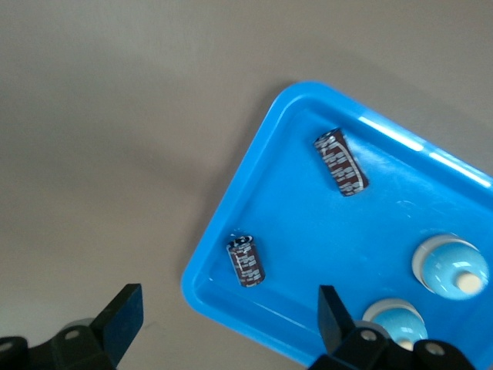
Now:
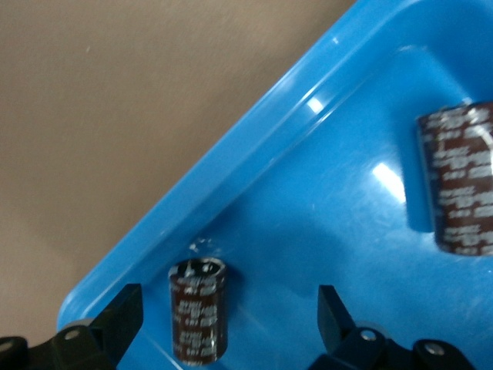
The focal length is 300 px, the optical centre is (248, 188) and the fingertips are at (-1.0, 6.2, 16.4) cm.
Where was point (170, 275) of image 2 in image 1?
[228, 248]
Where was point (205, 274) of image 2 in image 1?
[244, 243]
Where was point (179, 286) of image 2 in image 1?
[234, 251]
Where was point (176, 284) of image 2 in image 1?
[232, 251]
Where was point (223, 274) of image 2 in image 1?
[251, 240]
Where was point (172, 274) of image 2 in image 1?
[228, 247]
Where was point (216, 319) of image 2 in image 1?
[255, 261]
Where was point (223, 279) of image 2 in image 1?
[252, 242]
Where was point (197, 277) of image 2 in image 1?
[241, 245]
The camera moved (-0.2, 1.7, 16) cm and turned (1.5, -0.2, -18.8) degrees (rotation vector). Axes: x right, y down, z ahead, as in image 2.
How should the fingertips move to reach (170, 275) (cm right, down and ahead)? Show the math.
Same point in image 1: (228, 248)
Lens distortion: small
With the camera's turn undone = (228, 248) rotated by (-1.5, 0.2, 18.8) degrees = (209, 247)
Shift in x = 209 - 170 = 39 px
Pixels from centre = 209 - 248 = -39 px
Depth = (focal length × move right - pixels from centre × move ahead) / shift = (300 × (-0.2) - (-39) × 16) / 39 = (-60 - (-624)) / 39 = 564 / 39 = 14.5 cm
Right of the camera = (x - centre x) × depth / focal length = (170 - 248) × 14.5 / 300 = -3.8 cm
Down from the camera = (y - centre y) × depth / focal length = (275 - 188) × 14.5 / 300 = 4.2 cm
From the fingertips = (right, down, depth) - fingertips = (-3.8, 4.2, 14.5) - (-1.0, 6.2, 16.4) = (-2.8, -2.0, -1.9) cm
Between the fingers? no
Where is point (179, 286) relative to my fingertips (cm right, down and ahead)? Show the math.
Same point in image 1: (234, 251)
Lens distortion: small
With the camera's turn undone = (234, 251) rotated by (-1.5, 0.2, 18.8) degrees = (214, 251)
Shift in x = 214 - 179 = 35 px
Pixels from centre = 214 - 248 = -34 px
Depth = (focal length × move right - pixels from centre × move ahead) / shift = (300 × (-0.2) - (-34) × 16) / 35 = (-60 - (-544)) / 35 = 484 / 35 = 13.8 cm
Right of the camera = (x - centre x) × depth / focal length = (179 - 248) × 13.8 / 300 = -3.2 cm
Down from the camera = (y - centre y) × depth / focal length = (286 - 188) × 13.8 / 300 = 4.5 cm
From the fingertips = (right, down, depth) - fingertips = (-3.2, 4.5, 13.8) - (-1.0, 6.2, 16.4) = (-2.2, -1.7, -2.6) cm
Between the fingers? no
